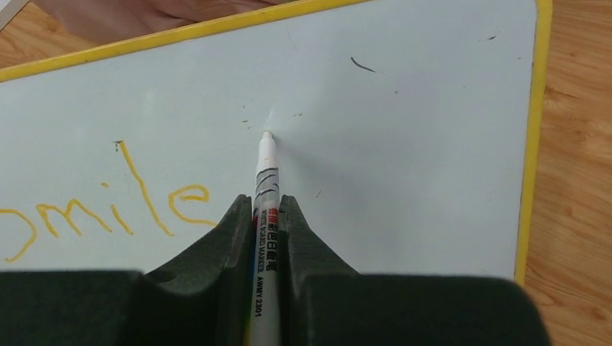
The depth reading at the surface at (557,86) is 39 cm.
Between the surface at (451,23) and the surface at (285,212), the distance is 11 cm.
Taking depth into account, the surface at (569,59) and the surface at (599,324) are 25 cm apart.
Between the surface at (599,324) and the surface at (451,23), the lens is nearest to the surface at (451,23).
